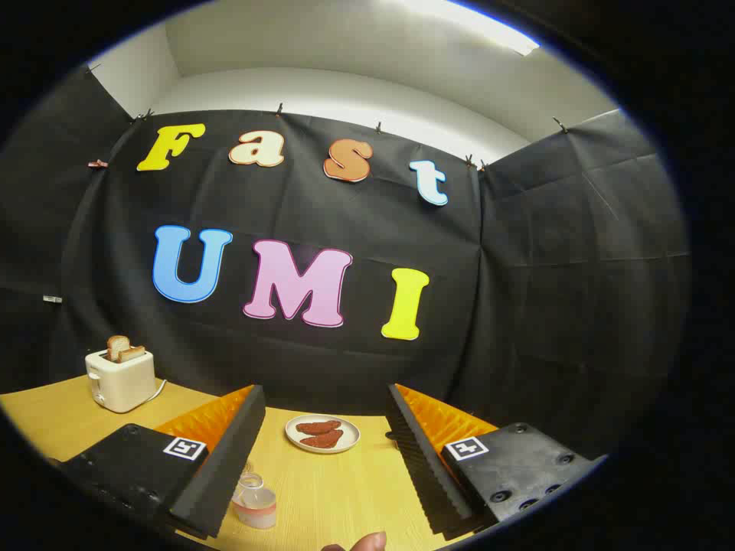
Query: I want to know how far the plate at pixel (321, 433) is from the camera. Use cm.
Result: 52.1 cm
Query: Work out whether the spot at (455, 113) or the spot at (243, 304) is the more distant one.
Result: the spot at (455, 113)
Query: Let me check the distance from the spot at (207, 306) to the spot at (287, 107). Use cm.
Result: 118.1 cm
Query: How far from the camera would you say the spot at (287, 107) is? Use cm.
Result: 98.0 cm
Query: Guess how far the spot at (369, 231) is from the lens. Use cm.
Result: 89.8 cm
